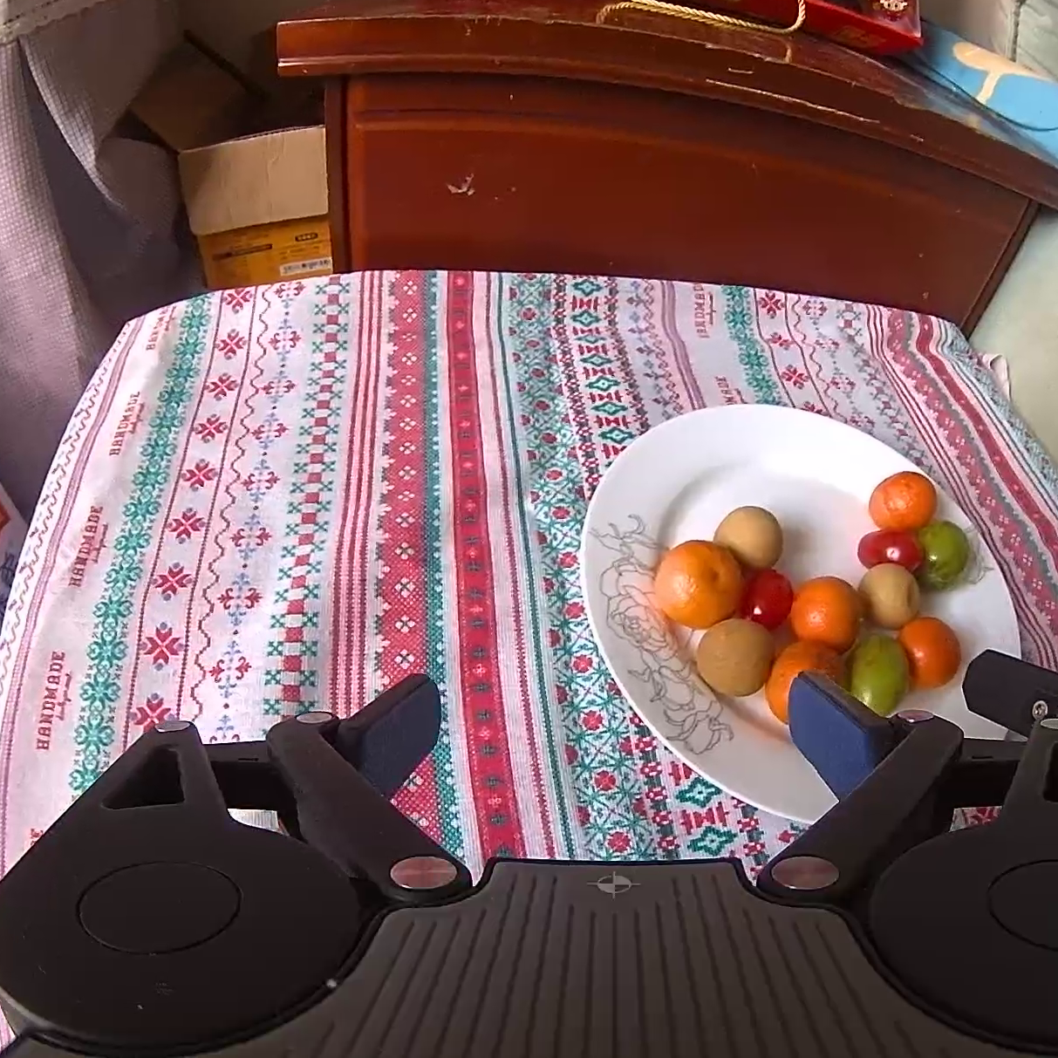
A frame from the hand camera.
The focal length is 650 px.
gripper aperture needed for the pale tan round fruit at (733, 650)?
about 2.7 centimeters
Can you tell me whether the pale tan round fruit at (733, 650) or the white plate is closer to the camera?
the pale tan round fruit
